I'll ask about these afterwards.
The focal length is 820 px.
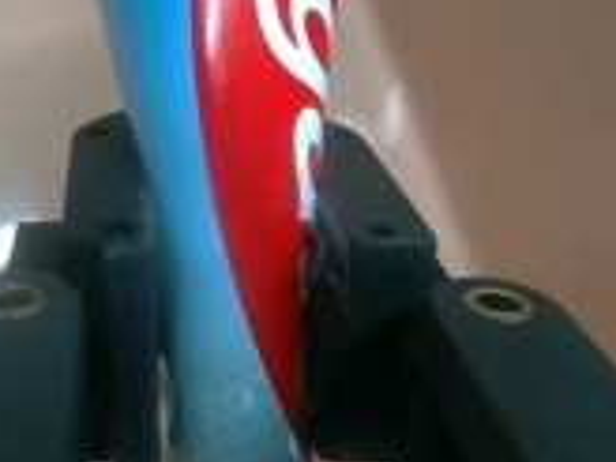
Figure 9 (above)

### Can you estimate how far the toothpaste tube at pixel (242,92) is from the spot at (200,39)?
0.7 centimetres.

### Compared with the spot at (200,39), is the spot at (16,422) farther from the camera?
Nope.

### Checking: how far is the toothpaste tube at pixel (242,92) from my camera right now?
8.7 centimetres.

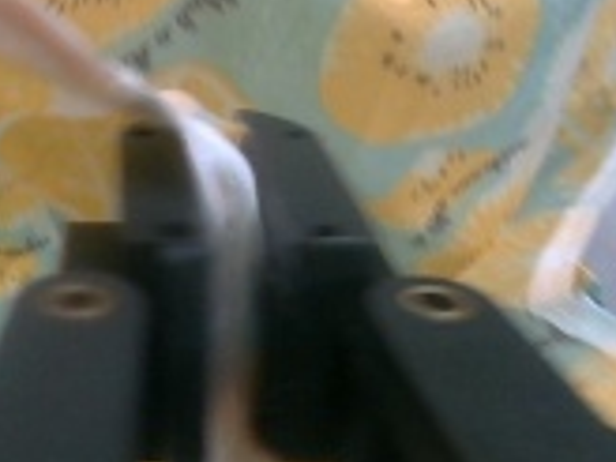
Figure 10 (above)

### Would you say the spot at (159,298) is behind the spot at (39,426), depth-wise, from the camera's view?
Yep.

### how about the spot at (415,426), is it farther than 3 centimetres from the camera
Yep.

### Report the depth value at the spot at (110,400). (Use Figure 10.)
6.4 centimetres.

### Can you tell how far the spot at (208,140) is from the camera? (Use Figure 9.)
8.7 centimetres.

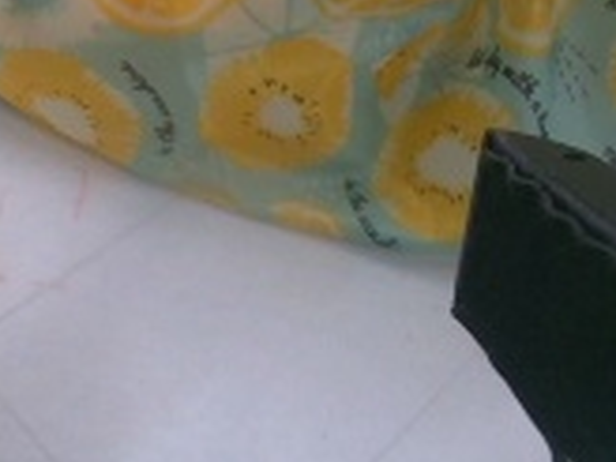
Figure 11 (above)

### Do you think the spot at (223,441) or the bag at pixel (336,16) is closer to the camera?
The spot at (223,441).

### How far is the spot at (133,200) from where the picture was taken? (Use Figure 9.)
8.6 centimetres.

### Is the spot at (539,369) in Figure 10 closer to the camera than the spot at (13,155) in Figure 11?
Yep.

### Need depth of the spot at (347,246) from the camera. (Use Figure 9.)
8.2 centimetres.

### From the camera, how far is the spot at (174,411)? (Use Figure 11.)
20.6 centimetres.

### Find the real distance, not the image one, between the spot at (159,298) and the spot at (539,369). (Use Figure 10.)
3.7 centimetres.

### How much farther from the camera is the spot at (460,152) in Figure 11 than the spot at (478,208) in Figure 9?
8.5 centimetres.

